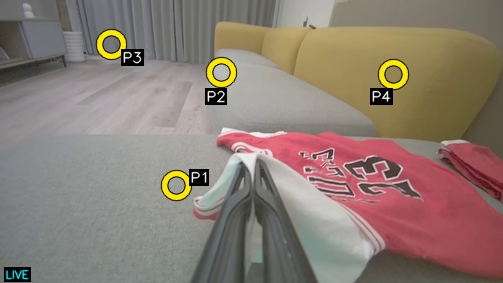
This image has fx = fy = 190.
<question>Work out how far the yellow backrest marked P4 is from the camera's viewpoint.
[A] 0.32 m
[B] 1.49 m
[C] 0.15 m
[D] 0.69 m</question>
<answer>[D] 0.69 m</answer>
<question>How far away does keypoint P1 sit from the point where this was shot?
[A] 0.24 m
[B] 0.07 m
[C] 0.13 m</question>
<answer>[A] 0.24 m</answer>
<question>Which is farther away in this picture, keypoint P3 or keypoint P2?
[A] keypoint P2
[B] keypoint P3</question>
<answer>[B] keypoint P3</answer>
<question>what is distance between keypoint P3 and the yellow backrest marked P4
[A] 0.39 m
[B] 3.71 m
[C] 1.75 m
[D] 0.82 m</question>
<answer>[B] 3.71 m</answer>
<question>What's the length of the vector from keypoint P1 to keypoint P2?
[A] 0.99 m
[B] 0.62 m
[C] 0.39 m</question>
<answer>[A] 0.99 m</answer>
